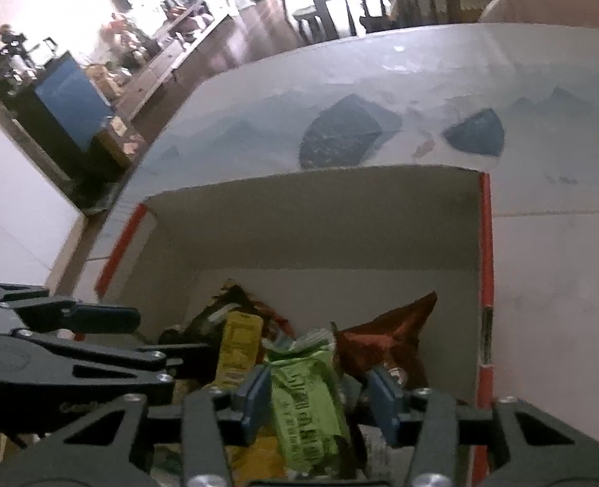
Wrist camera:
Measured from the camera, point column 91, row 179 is 2234 mm away.
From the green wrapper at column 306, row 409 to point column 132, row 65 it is 3362 mm.
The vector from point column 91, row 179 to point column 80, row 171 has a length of 101 mm.
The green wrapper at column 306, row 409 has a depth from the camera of 215 mm.
